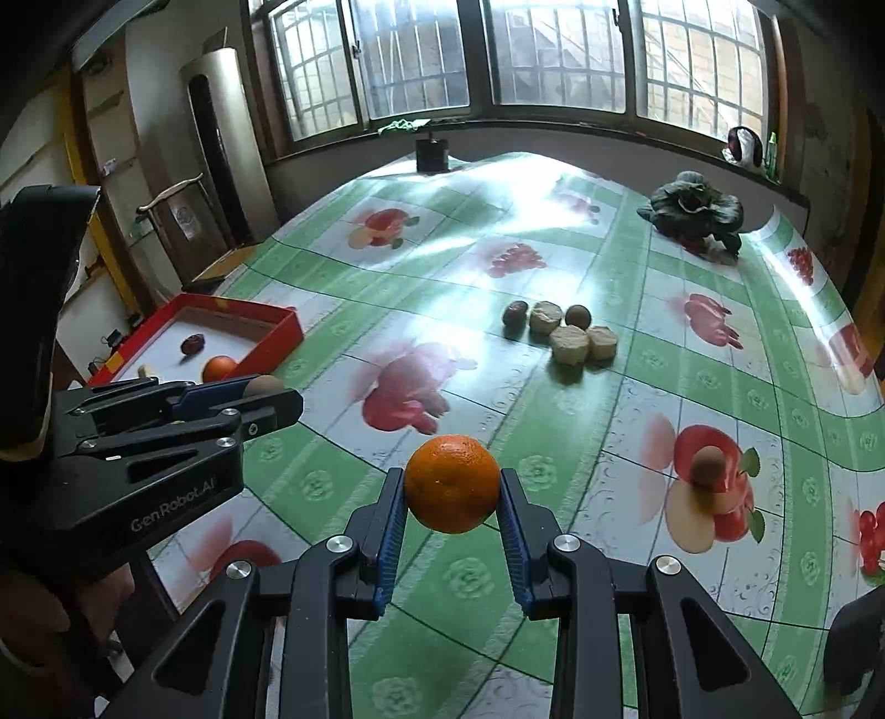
Q1. width of the small orange near x=453, y=485 less than 0.06 m?
A1. yes

Q2. In the displayed image, does the small orange near x=453, y=485 lie down or up relative to the brown round fruit near x=576, y=316?
A2. down

Q3. Does the brown round fruit near x=576, y=316 have to shift right or left so it's in the horizontal middle of the photo?
A3. left

Q4. With the small orange near x=453, y=485 as the destination, does the brown round fruit near x=576, y=316 travel closer to the camera or farther from the camera?
A4. closer

